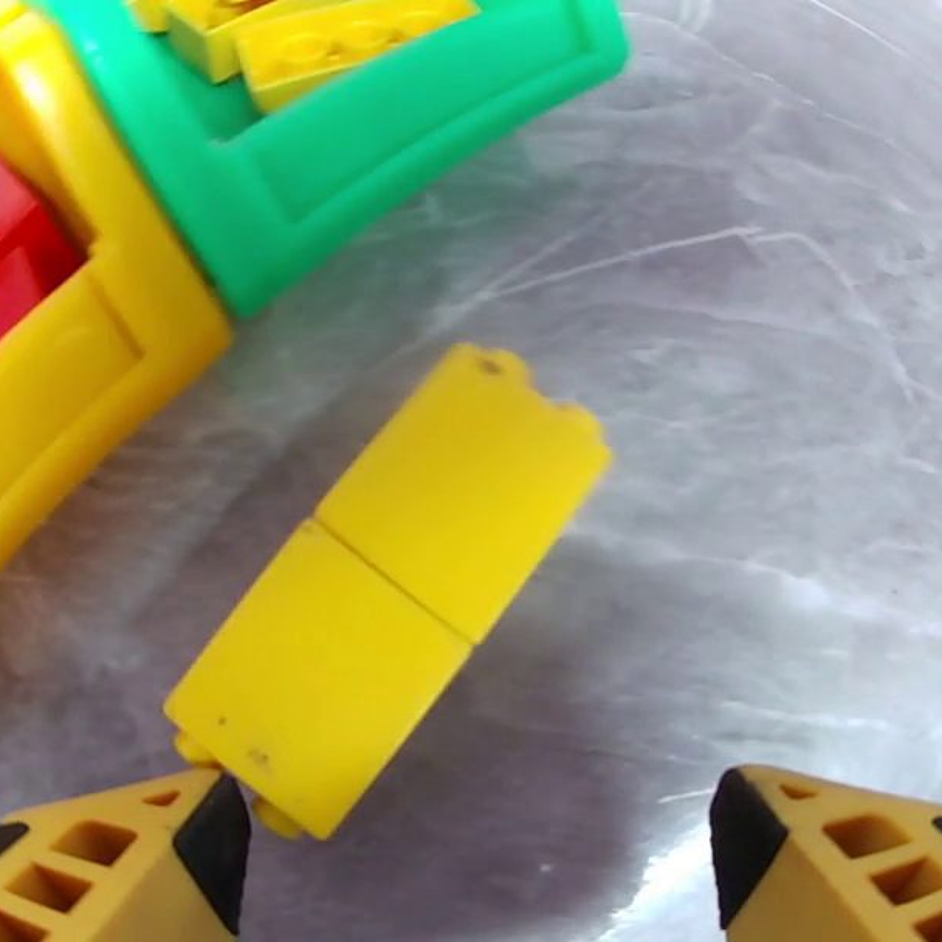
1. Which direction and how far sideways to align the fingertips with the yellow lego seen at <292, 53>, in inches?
left by 1.9 in
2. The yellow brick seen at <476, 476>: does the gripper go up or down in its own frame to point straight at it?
up
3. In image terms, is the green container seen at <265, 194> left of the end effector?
yes
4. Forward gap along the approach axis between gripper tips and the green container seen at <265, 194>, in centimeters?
5.0 cm
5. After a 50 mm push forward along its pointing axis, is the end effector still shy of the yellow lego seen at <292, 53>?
yes
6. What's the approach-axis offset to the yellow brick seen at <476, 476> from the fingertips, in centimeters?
3.3 cm
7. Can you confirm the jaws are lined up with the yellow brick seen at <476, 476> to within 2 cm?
no
